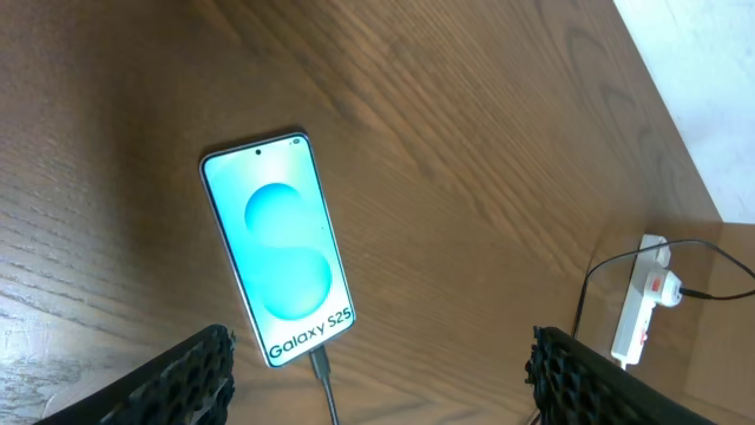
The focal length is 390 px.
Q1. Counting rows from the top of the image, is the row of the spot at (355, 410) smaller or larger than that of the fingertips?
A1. larger

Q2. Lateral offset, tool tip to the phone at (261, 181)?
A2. 7.2 cm to the left

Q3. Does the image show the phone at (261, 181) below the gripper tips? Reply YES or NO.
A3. NO

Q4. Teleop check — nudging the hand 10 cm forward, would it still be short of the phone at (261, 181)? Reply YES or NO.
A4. YES

